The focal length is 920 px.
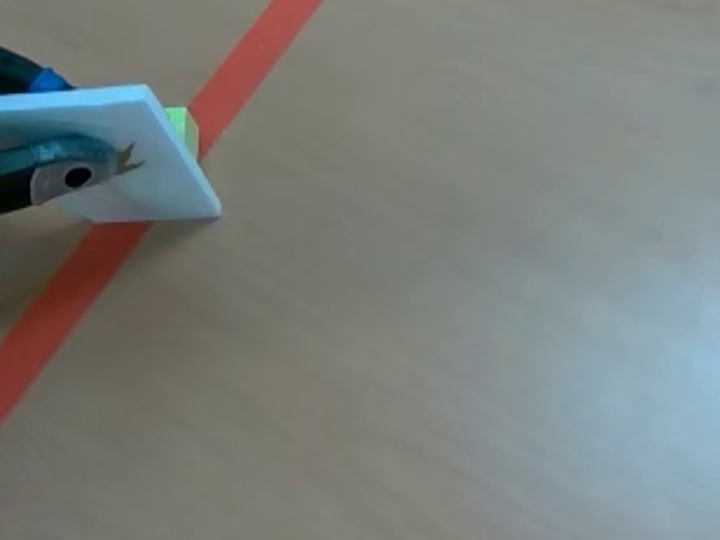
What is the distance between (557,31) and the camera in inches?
15.21

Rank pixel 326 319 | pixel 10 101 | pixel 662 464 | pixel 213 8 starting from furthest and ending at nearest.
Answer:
pixel 213 8 → pixel 326 319 → pixel 662 464 → pixel 10 101

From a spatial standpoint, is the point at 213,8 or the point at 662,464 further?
the point at 213,8

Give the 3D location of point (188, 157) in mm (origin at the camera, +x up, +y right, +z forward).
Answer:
(39, -59, 321)

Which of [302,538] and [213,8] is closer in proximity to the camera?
[302,538]

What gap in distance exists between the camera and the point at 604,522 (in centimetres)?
30.4

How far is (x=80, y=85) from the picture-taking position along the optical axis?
1.303ft

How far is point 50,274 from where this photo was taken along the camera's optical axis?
1.186 feet

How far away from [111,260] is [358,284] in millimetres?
96

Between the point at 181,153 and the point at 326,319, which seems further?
the point at 326,319

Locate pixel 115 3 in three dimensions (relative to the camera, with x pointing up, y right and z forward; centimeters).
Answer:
(12.0, -10.9, 41.4)

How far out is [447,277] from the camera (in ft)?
1.134

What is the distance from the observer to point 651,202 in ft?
1.146

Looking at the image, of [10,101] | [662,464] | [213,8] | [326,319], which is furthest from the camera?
[213,8]

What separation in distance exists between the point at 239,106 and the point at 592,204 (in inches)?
5.95

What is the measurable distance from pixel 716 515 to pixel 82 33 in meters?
0.323

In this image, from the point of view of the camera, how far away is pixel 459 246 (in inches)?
13.77

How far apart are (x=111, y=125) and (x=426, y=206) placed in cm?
12.4

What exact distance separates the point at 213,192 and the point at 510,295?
0.124 m

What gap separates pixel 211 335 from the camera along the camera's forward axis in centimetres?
34.5

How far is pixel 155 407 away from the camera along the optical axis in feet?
1.103

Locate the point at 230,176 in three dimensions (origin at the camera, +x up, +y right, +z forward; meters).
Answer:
(0.038, -0.051, 0.372)

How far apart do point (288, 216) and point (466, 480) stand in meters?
0.122
